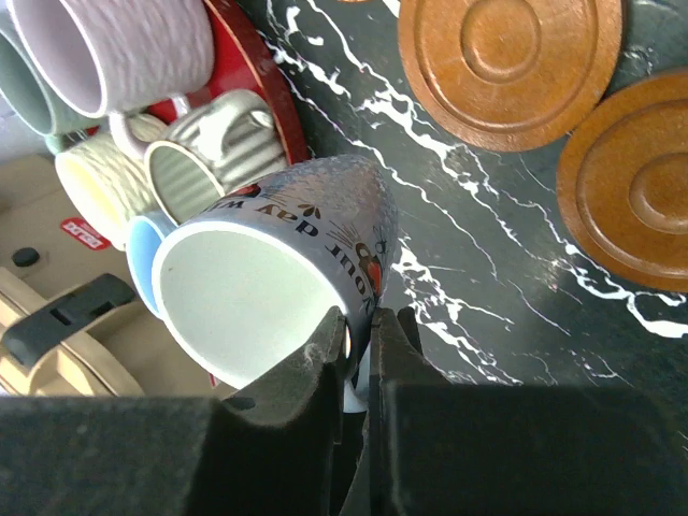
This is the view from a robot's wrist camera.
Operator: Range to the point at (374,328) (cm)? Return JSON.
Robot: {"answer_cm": 12.3}
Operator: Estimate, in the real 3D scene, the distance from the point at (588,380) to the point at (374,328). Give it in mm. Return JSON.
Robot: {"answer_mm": 251}
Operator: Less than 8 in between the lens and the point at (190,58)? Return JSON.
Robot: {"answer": false}
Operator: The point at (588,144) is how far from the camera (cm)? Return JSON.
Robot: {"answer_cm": 21.2}
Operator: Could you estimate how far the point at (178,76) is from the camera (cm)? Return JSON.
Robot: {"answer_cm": 33.7}
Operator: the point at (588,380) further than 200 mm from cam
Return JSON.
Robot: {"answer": true}
